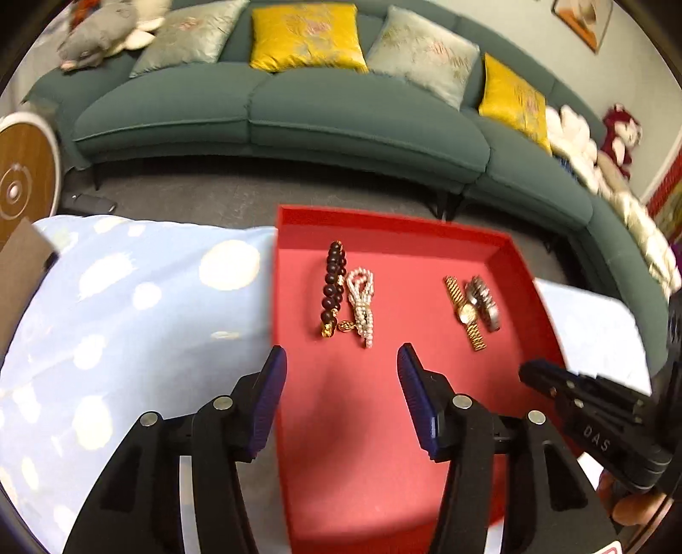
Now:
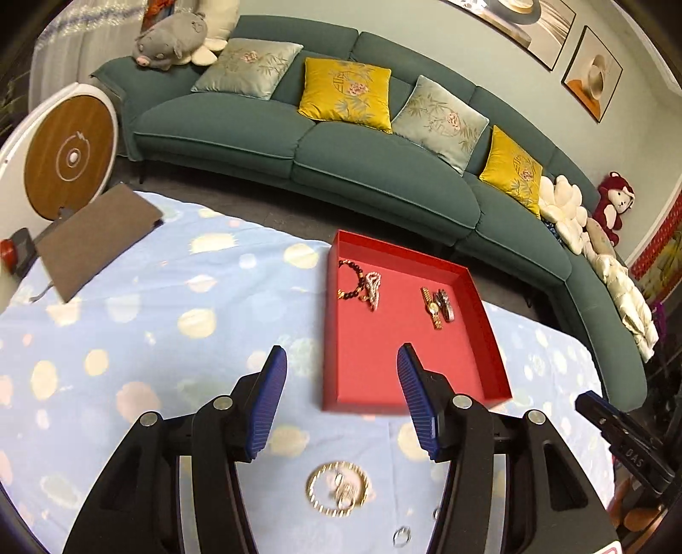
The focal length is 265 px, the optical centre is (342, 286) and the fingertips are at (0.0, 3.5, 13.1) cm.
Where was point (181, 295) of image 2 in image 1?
[69, 379]
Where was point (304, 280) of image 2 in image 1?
[236, 313]
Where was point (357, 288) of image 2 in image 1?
[333, 309]
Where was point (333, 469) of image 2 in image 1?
out of view
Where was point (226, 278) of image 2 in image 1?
[119, 334]
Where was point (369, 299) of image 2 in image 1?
[357, 328]
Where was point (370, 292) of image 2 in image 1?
[356, 313]
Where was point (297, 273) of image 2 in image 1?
[223, 301]
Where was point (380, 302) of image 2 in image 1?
[376, 328]
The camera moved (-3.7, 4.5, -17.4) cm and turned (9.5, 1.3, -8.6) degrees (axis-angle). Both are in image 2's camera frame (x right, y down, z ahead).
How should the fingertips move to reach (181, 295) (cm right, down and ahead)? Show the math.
Match in image 1: (69, 379)
Lens distortion: too large to triangulate
Estimated depth ≈ 27.2 cm
Right of the camera ≈ -19.1 cm
Down from the camera ≈ 1.1 cm
Offset = (right, down, depth) - fingertips = (-19.1, 1.1, 27.2) - (0.0, 3.5, 13.1) = (-19.1, -2.4, 14.1) cm
Between the fingers? no
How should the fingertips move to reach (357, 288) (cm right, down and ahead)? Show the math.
Match in image 1: (333, 309)
Lens distortion: small
With the camera's turn undone = (333, 309) rotated by (-9.5, -1.3, 8.6) degrees = (320, 352)
Disparity in y = 352 - 288 = 64 px
Pixels from centre = 352 - 286 = 66 px
Depth = (focal length × move down - pixels from centre × move ahead) / disparity = (265 × 4.5 - 66 × (-17.4)) / 64 = (1192.5 - (-1148.4)) / 64 = 2340.9 / 64 = 36.6 cm
Right of the camera = (x - centre x) × depth / focal length = (357 - 342) × 36.6 / 265 = 2.1 cm
Down from the camera = (y - centre y) × depth / focal length = (288 - 286) × 36.6 / 265 = 0.3 cm
Offset = (right, down, depth) - fingertips = (2.1, 0.3, 36.6) - (0.0, 3.5, 13.1) = (2.1, -3.2, 23.5) cm
Between the fingers? no
